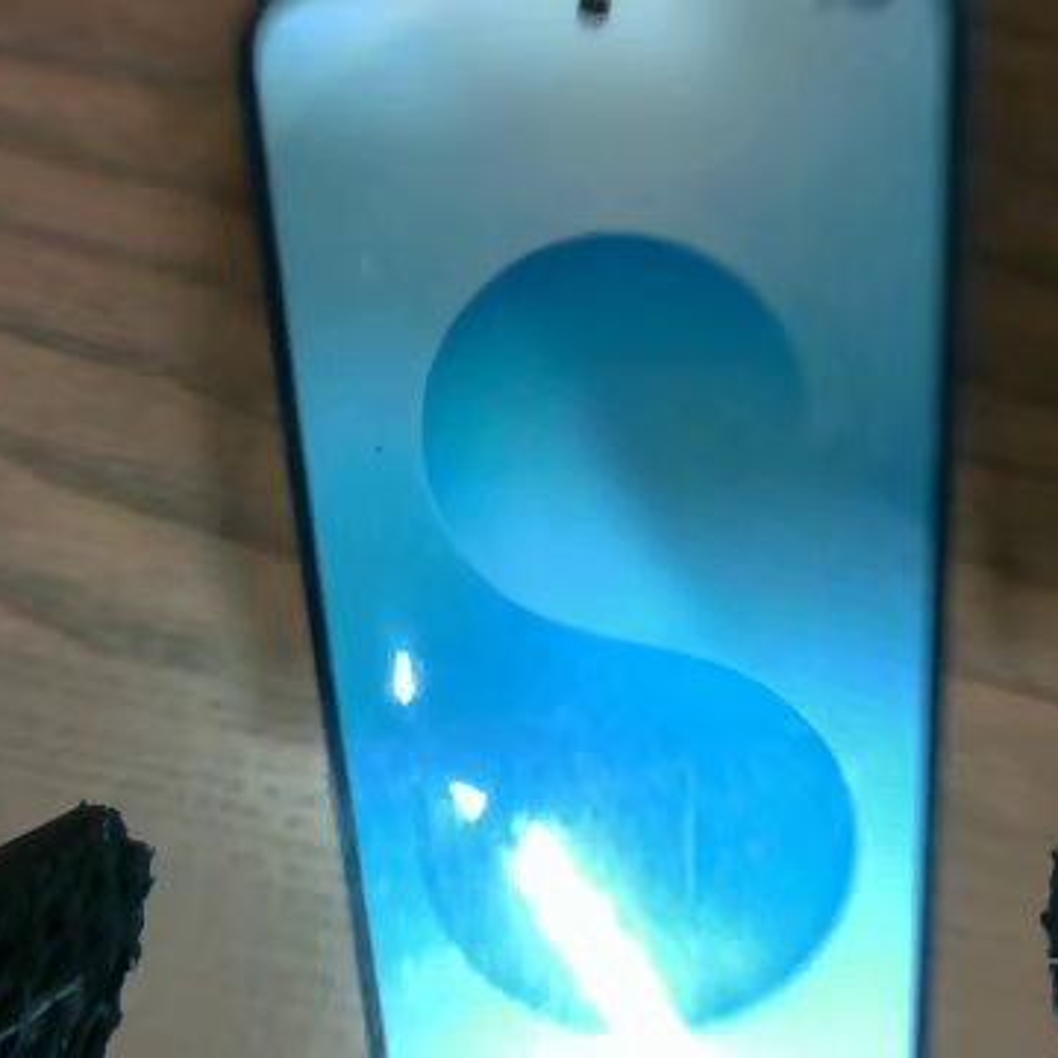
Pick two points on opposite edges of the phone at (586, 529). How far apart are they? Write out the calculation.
Physical size ≈ 7.7 cm
Edges: (301, 529), (941, 529)
Size in the image = 941 - 301 = 640 px
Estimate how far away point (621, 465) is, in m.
0.110
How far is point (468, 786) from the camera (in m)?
0.121
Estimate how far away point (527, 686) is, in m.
0.117
